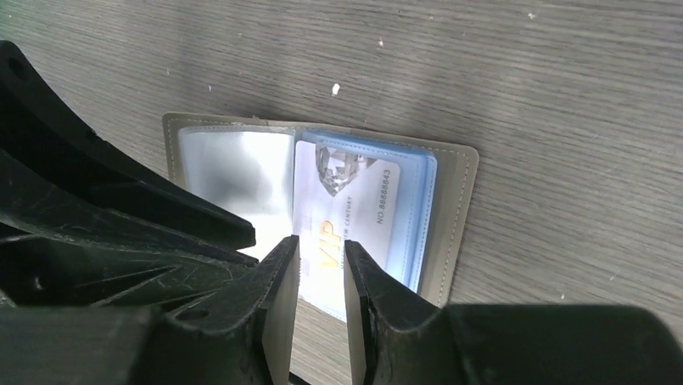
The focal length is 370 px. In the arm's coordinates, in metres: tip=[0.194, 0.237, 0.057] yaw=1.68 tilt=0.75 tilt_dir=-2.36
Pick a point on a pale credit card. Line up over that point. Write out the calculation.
Pale credit card: at (344, 182)
Going straight down, the gripper lands at: (348, 225)
Error right in the picture ~ -0.002 m
Error up in the picture ~ 0.020 m
Picture right, in the arm's axes = (cos(yaw), sin(yaw)) = (cos(1.68), sin(1.68)) = (-0.109, 0.994)
Picture up, in the arm's axes = (-sin(yaw), cos(yaw)) = (-0.994, -0.109)
Move = error right * picture right + error up * picture up = -0.002 * (-0.109, 0.994) + 0.020 * (-0.994, -0.109) = (-0.020, -0.004) m
Goal = tip + move = (0.194, 0.237) + (-0.020, -0.004) = (0.174, 0.233) m
Distance to move = sqrt((-0.020)**2 + (-0.004)**2) = 0.02040 m
Lined up before the move (within 0.02 m)? 0.02040 >= 0.02, so no
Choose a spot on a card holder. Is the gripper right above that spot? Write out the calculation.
Card holder: at (197, 133)
Going straight down, the gripper lands at: (348, 225)
Error right in the picture ~ -0.096 m
Error up in the picture ~ 0.037 m
Picture right, in the arm's axes = (cos(yaw), sin(yaw)) = (cos(1.68), sin(1.68)) = (-0.109, 0.994)
Picture up, in the arm's axes = (-sin(yaw), cos(yaw)) = (-0.994, -0.109)
Move = error right * picture right + error up * picture up = -0.096 * (-0.109, 0.994) + 0.037 * (-0.994, -0.109) = (-0.026, -0.099) m
Goal = tip + move = (0.194, 0.237) + (-0.026, -0.099) = (0.168, 0.138) m
Distance to move = sqrt((-0.026)**2 + (-0.099)**2) = 0.102 m
Lined up (within 0.02 m)? 0.102 >= 0.02, so no
